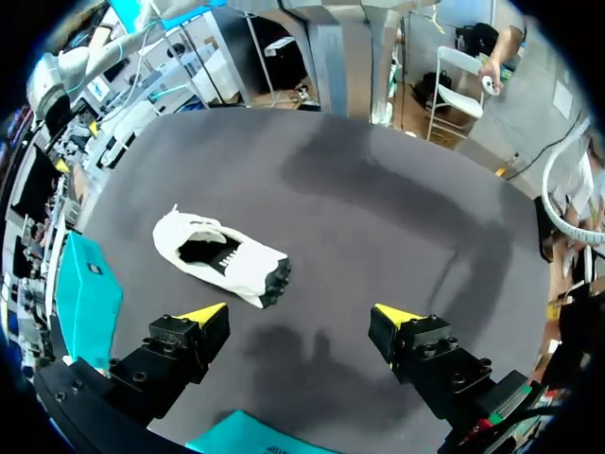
Relative to the camera, the spot at (x=448, y=139) sits at a depth of 1215 mm.
Comparing the spot at (x=417, y=214) and the spot at (x=319, y=338), the smaller distance from the camera belongs to the spot at (x=319, y=338).
Comparing the spot at (x=289, y=398) and the spot at (x=408, y=354), the smaller distance from the camera belongs to the spot at (x=408, y=354).
Measured from the camera, the closer of the spot at (x=226, y=201) and the spot at (x=332, y=395) is the spot at (x=332, y=395).
The vector from the spot at (x=289, y=398) to the spot at (x=332, y=395) has a length of 65 mm.
